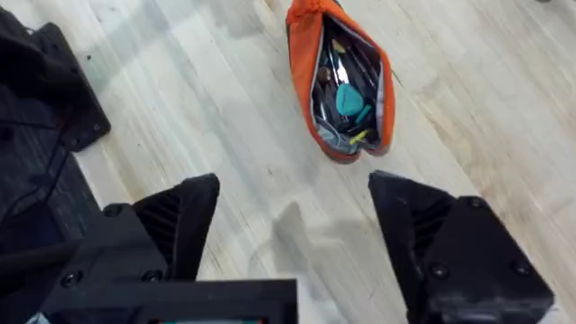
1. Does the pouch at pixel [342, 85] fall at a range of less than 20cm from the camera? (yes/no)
No
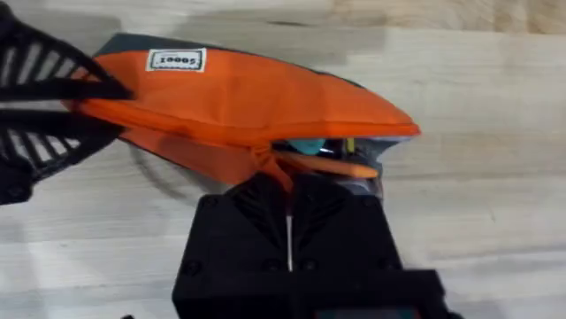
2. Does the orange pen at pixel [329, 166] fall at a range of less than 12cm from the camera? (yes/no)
No
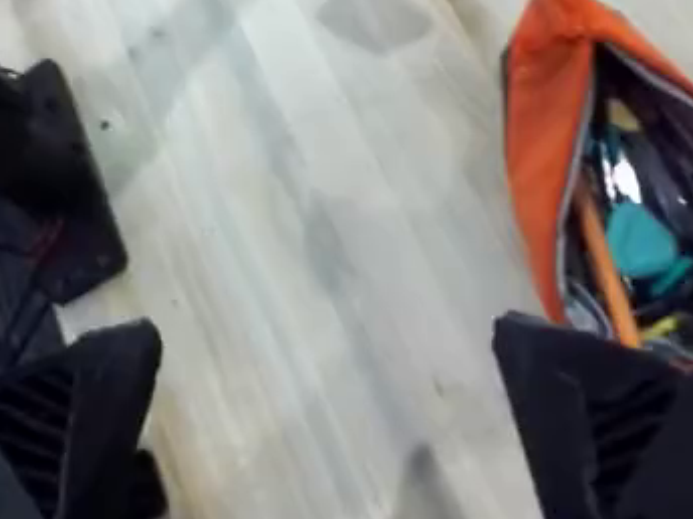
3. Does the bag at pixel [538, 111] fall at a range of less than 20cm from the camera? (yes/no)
No
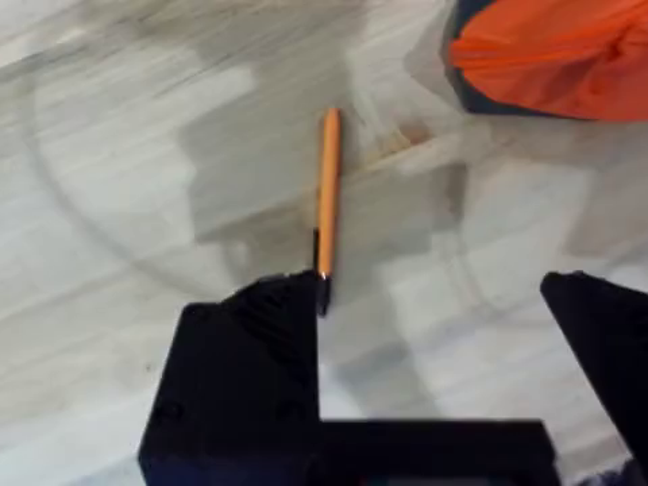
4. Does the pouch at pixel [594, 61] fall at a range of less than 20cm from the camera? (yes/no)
No
